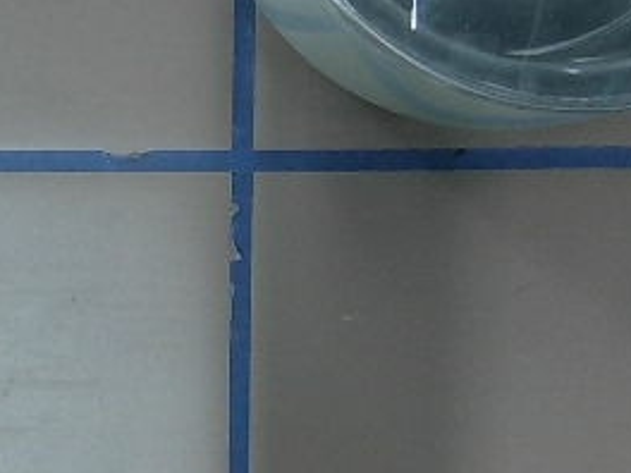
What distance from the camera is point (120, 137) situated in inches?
19.61

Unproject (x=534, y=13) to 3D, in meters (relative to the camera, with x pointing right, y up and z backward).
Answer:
(0.084, 0.087, -0.450)

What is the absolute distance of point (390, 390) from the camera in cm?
51.8

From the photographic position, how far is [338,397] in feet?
1.69

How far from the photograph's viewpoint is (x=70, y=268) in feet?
1.63

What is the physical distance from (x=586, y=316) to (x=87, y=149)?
0.24 meters

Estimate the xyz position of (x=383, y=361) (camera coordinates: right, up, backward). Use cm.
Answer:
(3.1, -5.8, -51.7)

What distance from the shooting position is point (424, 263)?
51.8cm

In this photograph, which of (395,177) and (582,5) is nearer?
(582,5)

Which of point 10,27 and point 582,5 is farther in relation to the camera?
point 10,27

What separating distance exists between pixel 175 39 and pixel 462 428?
22.3 centimetres

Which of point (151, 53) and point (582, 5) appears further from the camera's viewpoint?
point (151, 53)

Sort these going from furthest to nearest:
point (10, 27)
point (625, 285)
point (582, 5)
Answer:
point (625, 285) > point (10, 27) > point (582, 5)

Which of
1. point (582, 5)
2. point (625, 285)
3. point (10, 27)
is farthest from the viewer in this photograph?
point (625, 285)

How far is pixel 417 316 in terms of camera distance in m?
0.52

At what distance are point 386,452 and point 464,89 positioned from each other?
0.683ft

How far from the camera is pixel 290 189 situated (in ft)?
1.67

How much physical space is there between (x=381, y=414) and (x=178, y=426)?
0.310 feet

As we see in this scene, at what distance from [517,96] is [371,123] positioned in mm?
142

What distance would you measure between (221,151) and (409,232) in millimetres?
94

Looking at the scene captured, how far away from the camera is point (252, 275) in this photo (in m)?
0.51

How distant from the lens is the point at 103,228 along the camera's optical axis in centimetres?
49.8

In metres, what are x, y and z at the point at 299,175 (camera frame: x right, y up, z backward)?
(-0.007, 0.028, -0.510)
